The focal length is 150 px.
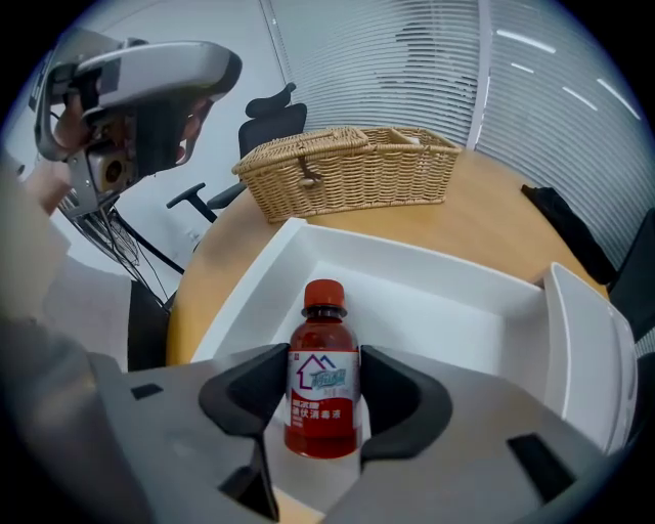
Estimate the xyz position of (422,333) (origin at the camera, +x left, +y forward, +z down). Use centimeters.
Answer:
(-7.7, 11.0, 5.5)

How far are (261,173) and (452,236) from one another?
25.8 centimetres

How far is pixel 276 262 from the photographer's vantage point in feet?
0.383

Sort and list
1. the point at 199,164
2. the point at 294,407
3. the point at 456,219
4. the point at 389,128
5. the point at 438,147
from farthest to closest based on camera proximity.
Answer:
the point at 199,164
the point at 389,128
the point at 456,219
the point at 438,147
the point at 294,407

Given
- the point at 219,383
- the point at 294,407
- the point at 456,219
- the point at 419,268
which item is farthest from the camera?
the point at 456,219

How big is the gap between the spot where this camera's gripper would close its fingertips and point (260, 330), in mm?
49

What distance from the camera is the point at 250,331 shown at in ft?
0.347

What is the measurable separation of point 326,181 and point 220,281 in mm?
199

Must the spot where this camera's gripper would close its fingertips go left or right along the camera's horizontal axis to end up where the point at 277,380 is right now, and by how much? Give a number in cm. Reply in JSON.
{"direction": "left", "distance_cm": 2.2}

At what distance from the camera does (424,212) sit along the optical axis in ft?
0.651

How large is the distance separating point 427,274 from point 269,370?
125 millimetres

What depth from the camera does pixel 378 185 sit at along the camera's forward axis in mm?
184

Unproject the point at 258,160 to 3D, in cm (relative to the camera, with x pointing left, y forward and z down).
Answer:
(8.6, 16.0, -13.1)

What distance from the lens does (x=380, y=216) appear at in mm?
206

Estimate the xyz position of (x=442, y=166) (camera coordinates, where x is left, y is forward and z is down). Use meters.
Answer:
(-0.149, 0.153, -0.130)

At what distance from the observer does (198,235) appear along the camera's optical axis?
1015 mm

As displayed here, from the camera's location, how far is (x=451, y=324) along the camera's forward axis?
0.107 m

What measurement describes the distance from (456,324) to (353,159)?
198 millimetres

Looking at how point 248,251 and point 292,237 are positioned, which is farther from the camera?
point 248,251

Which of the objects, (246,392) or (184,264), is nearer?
(246,392)

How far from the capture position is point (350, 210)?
0.221 m

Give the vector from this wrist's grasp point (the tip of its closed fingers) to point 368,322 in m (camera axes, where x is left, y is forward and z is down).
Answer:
(-0.041, 0.018, -0.005)

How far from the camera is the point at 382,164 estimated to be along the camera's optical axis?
160mm

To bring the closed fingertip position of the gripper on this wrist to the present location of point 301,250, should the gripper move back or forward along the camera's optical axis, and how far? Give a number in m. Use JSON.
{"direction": "forward", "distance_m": 0.033}

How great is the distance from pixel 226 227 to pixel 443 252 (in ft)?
1.168

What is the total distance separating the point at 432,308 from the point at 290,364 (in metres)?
0.121

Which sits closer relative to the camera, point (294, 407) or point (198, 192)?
point (294, 407)
